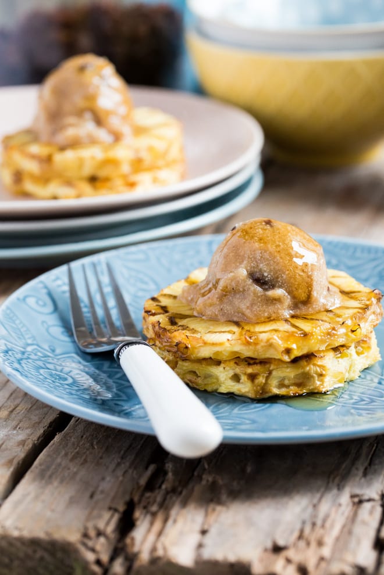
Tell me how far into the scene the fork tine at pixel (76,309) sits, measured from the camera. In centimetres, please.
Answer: Approximately 57.7 centimetres.
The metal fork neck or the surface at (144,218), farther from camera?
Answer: Looks like the surface at (144,218).
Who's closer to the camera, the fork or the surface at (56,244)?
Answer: Closer: the fork
